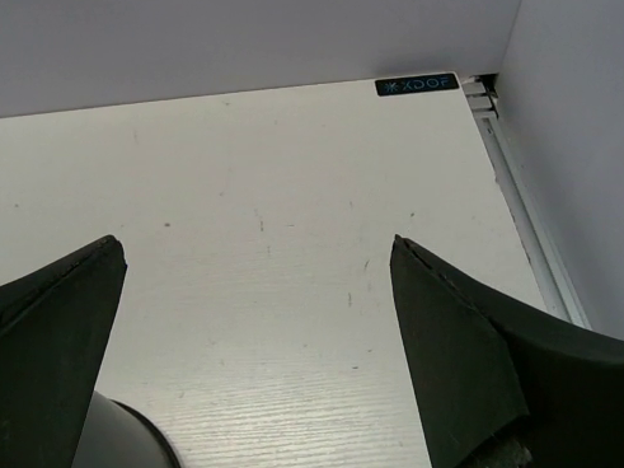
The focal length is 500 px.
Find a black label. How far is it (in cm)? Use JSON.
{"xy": [420, 84], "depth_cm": 68.0}
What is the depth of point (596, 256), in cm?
49.3
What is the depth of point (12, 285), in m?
0.101
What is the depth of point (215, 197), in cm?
60.3
